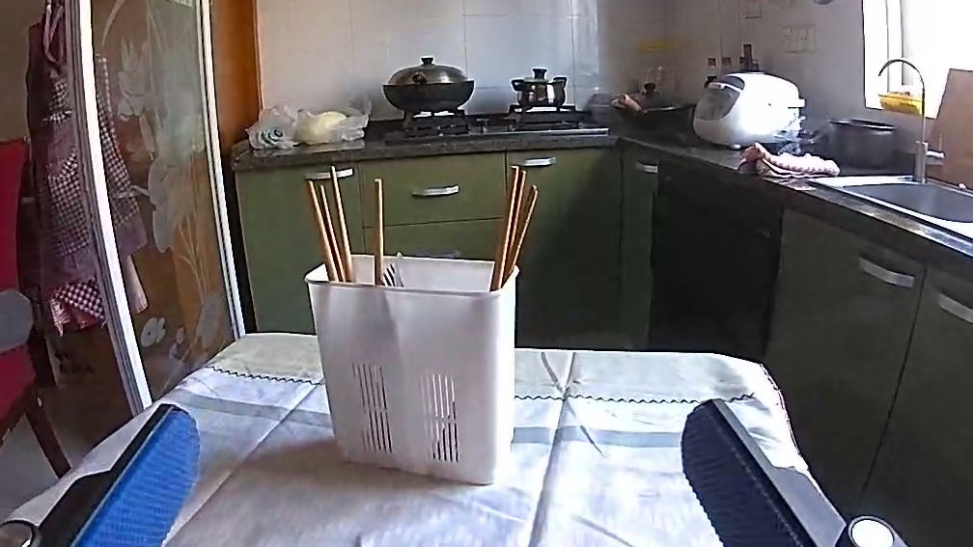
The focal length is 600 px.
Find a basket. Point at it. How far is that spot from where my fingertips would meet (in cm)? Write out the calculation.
Where the fingertips would meet: at (439, 412), depth ≈ 12.9 cm
Basket: at (415, 358), depth ≈ 40.2 cm
Forward = object depth − fingertip depth = 40.2 − 12.9 = 27.3 cm
Right of the fingertips ≈ -1.4 cm
Down from the fingertips ≈ 3.8 cm
Distance = √(forward² + right² + down²) = √(27.3² + (-1.4)² + 3.8²) = 27.6 cm
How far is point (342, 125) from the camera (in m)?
2.056
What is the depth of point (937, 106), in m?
1.077
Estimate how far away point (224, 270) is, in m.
1.791
